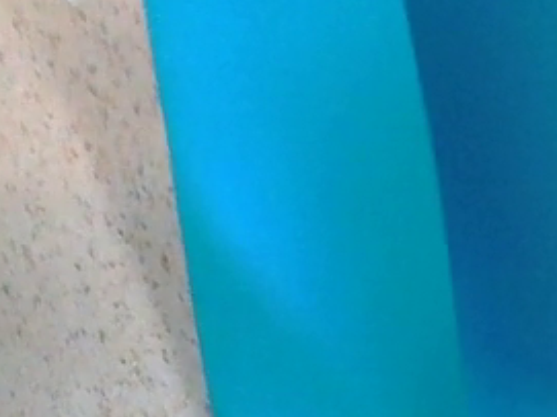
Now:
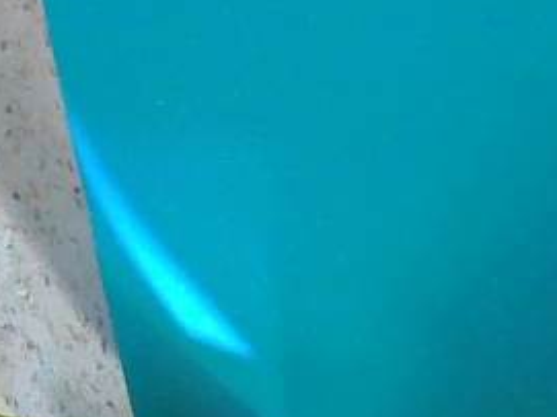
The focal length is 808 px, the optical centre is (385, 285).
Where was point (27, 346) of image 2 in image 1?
out of view
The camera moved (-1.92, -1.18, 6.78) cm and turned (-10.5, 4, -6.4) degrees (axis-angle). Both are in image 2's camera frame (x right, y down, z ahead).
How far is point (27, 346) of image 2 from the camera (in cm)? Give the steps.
Same point in image 1: out of view, so can't triangulate
Depth ≈ 16.0 cm
